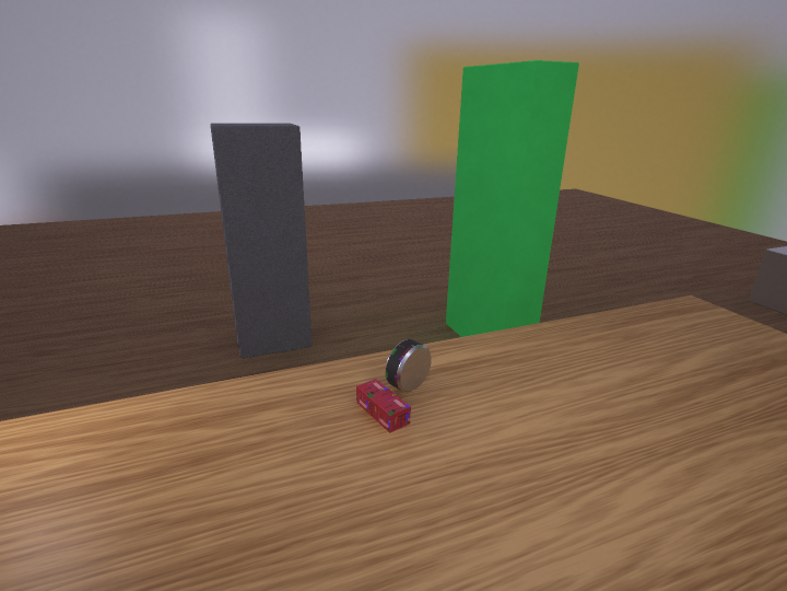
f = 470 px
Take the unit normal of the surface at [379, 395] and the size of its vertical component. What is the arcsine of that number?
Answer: 90°.
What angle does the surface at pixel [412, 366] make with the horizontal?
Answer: 90°.
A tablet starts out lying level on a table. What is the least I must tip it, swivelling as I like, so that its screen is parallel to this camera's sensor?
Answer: 67°.
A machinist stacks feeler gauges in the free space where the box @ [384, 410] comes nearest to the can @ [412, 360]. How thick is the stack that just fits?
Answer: 1.6 cm.
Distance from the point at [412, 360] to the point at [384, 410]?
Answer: 10.7 cm.
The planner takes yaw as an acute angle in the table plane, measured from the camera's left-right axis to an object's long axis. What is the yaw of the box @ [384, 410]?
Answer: 54°.
